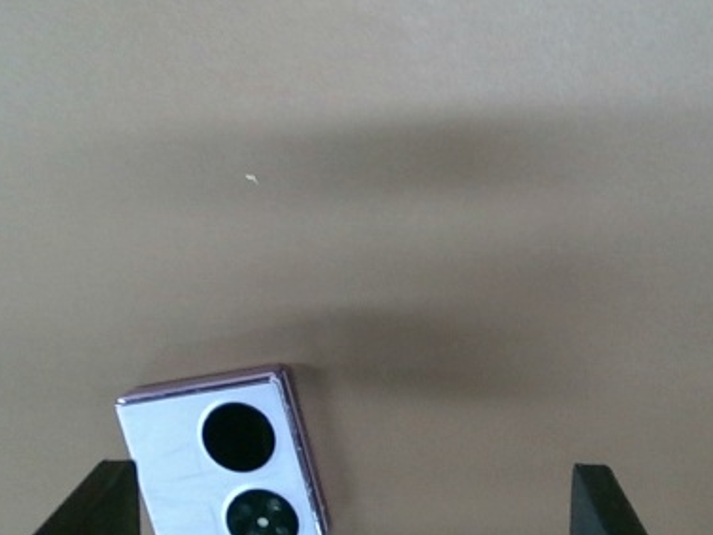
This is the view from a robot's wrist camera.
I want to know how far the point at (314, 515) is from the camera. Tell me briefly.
Estimated at 320 mm.
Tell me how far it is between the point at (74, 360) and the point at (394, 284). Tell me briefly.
Roughly 148 mm in a straight line.
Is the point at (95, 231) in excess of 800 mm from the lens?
No
